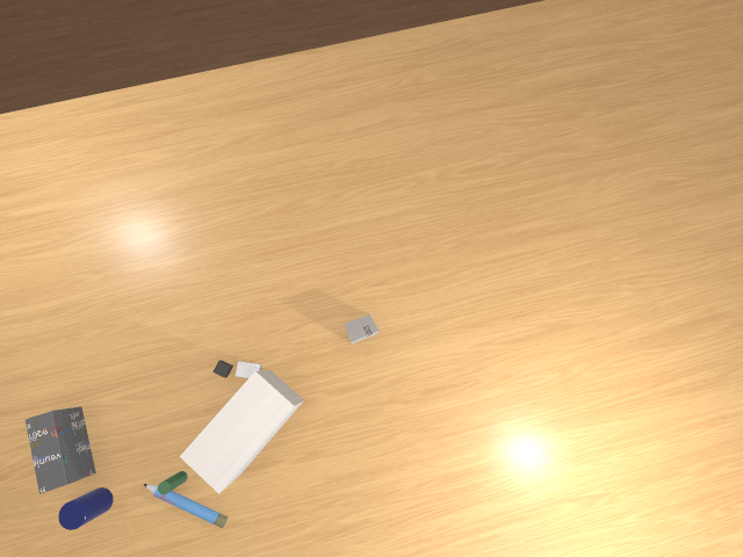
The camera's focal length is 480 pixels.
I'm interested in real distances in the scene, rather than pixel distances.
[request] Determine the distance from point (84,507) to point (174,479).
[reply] approx. 12.7 cm
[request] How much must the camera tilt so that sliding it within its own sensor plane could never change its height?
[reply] approx. 10°
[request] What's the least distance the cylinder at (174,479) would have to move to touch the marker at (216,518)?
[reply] approx. 1.3 cm
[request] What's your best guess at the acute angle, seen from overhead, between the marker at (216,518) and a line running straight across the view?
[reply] approx. 24°
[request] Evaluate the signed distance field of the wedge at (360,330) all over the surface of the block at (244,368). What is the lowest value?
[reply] approx. 15.6 cm
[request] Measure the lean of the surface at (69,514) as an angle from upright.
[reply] approx. 90°
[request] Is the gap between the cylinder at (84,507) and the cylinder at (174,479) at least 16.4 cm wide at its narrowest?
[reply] no
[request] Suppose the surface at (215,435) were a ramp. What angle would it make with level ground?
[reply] approx. 0°
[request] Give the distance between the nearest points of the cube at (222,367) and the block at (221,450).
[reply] approx. 4.8 cm
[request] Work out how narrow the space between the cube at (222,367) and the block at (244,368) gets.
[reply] approx. 1.0 cm
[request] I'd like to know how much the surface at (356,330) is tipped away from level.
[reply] approx. 63°
